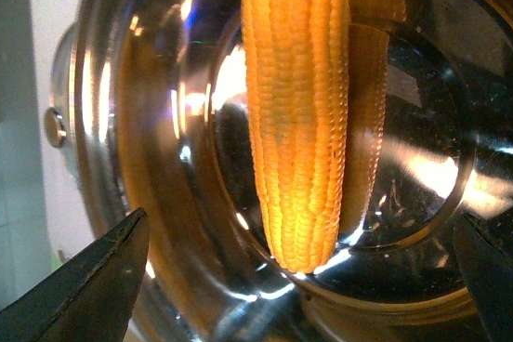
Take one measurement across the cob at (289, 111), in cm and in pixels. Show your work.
Physical size ≈ 4.3 cm
Edges: (248, 111), (347, 111)
Size in the image = 347 - 248 = 99 px
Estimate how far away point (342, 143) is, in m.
0.161
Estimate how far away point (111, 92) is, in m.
0.207
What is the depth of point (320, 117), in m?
0.153
